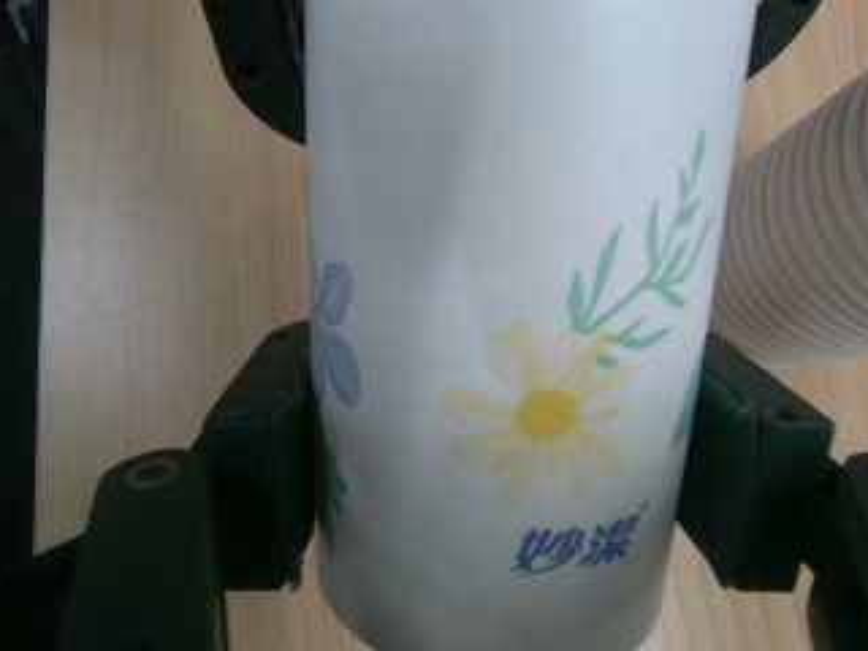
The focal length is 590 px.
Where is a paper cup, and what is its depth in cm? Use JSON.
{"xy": [524, 123], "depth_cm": 4.9}
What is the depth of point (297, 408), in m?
0.07
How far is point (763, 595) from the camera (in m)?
0.19
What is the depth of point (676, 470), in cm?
7.0
